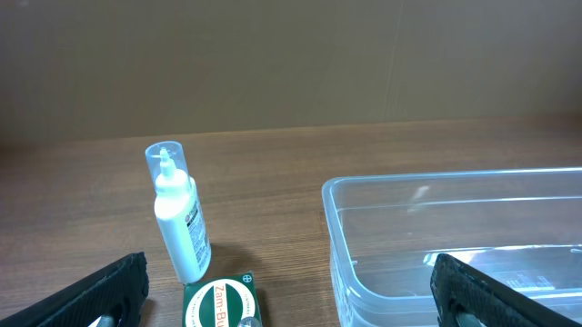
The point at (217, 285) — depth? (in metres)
0.256
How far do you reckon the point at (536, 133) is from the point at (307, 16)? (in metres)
0.507
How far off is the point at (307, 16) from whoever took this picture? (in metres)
0.516
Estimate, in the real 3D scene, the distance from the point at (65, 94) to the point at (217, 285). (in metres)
0.514
